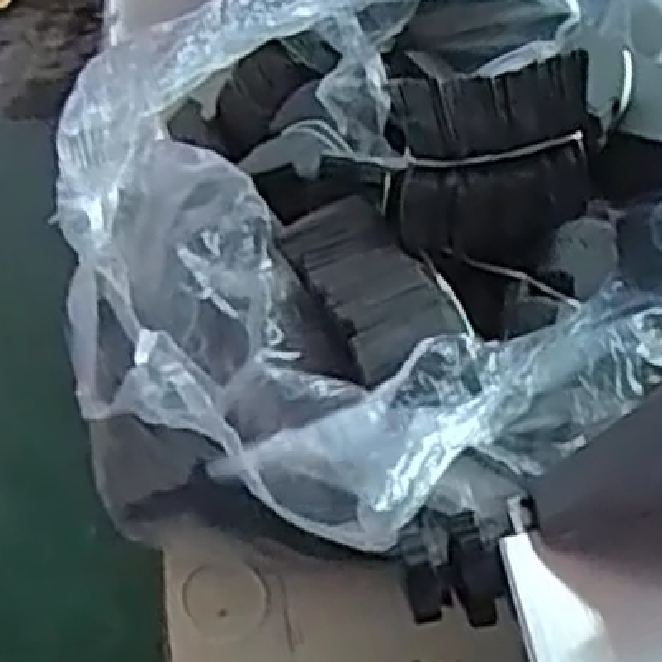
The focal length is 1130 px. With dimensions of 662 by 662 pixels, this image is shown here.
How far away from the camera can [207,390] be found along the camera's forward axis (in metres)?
0.560

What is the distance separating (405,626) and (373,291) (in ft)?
0.667

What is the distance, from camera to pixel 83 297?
0.603 meters

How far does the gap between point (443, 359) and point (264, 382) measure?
0.286 feet

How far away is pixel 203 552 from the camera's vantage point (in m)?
0.676

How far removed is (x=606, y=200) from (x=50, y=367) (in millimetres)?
1213

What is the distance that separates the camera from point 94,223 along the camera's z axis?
0.576 meters

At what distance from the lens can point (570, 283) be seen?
1.957ft

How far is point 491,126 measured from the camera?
547 millimetres

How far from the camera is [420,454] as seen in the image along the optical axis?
479 millimetres

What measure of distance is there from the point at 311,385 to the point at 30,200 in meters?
1.348

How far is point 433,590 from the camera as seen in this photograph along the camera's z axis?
0.504 metres

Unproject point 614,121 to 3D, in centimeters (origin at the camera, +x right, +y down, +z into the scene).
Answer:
(15.6, -11.5, 60.6)

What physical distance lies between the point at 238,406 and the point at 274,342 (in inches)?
1.36

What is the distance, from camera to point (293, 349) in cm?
56.2

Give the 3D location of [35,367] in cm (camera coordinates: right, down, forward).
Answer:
(-42.5, 4.9, 171.5)

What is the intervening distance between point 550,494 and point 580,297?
6.12 inches

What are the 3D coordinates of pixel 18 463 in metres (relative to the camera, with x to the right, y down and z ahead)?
(-0.412, 0.172, 1.592)
